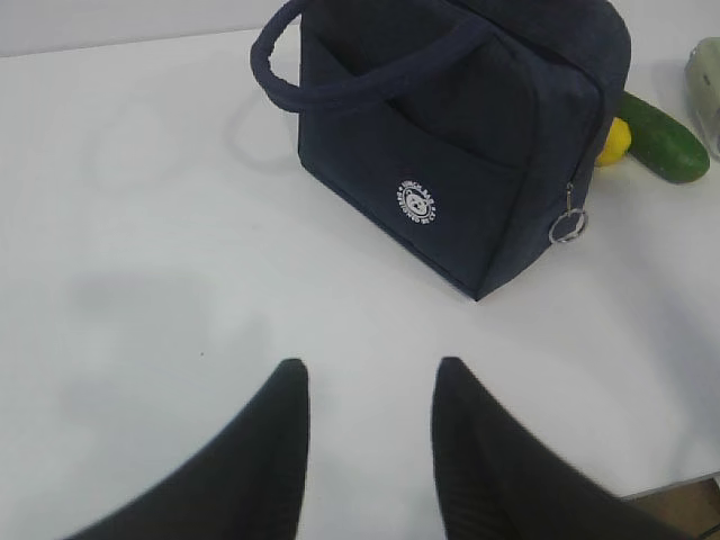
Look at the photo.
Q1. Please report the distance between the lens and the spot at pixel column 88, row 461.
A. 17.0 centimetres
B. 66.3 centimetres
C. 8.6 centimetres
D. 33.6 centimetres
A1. D. 33.6 centimetres

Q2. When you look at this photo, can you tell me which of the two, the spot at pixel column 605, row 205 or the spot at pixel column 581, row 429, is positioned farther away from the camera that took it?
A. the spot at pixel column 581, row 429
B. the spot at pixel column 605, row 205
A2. B. the spot at pixel column 605, row 205

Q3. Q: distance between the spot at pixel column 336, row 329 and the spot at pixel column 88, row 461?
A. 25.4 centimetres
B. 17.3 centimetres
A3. B. 17.3 centimetres

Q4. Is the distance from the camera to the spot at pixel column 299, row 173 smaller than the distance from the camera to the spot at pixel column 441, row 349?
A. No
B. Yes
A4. A. No

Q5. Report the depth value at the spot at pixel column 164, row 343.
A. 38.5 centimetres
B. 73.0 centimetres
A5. A. 38.5 centimetres

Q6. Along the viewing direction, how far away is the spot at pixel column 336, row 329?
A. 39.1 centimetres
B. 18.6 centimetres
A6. A. 39.1 centimetres

